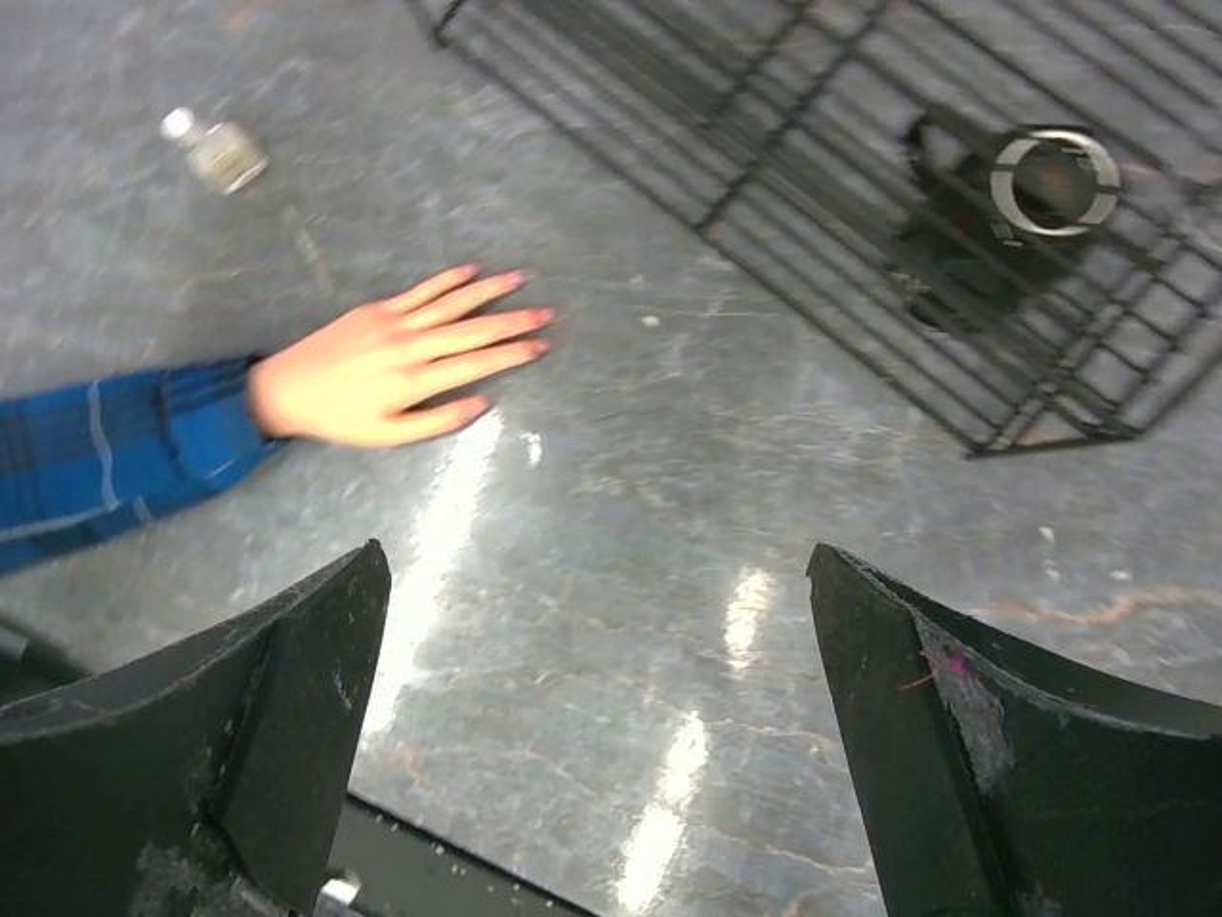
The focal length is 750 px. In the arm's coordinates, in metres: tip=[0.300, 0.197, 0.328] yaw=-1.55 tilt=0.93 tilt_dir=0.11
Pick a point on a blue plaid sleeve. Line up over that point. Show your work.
Blue plaid sleeve: pixel (104, 457)
Spot straight below the gripper: (664, 526)
Offset right in the image: about -0.338 m
Offset up in the image: about 0.044 m
Image right, in the arm's axes = (cos(yaw), sin(yaw)) = (cos(-1.55), sin(-1.55)) = (0.021, -1.000)
Image up, in the arm's axes = (-sin(yaw), cos(yaw)) = (1.000, 0.021)
Move = offset right * image right + offset up * image up = -0.338 * (0.021, -1.000) + 0.044 * (1.000, 0.021) = (0.037, 0.339) m
New position = tip + move = (0.300, 0.197) + (0.037, 0.339) = (0.337, 0.536) m
Distance to move = sqrt(0.037^2 + 0.339^2) = 0.341 m
Lined up before the move (within 0.02 m)? 0.341 >= 0.02, so no
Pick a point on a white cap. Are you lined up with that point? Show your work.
White cap: pixel (176, 125)
Spot straight below the gripper: (664, 526)
Offset right in the image: about -0.279 m
Offset up in the image: about 0.238 m
Image right, in the arm's axes = (cos(yaw), sin(yaw)) = (cos(-1.55), sin(-1.55)) = (0.021, -1.000)
Image up, in the arm's axes = (-sin(yaw), cos(yaw)) = (1.000, 0.021)
Move = offset right * image right + offset up * image up = -0.279 * (0.021, -1.000) + 0.238 * (1.000, 0.021) = (0.232, 0.284) m
New position = tip + move = (0.300, 0.197) + (0.232, 0.284) = (0.532, 0.481) m
Distance to move = sqrt(0.232^2 + 0.284^2) = 0.367 m
Lined up (within 0.02 m)? 0.367 >= 0.02, so no
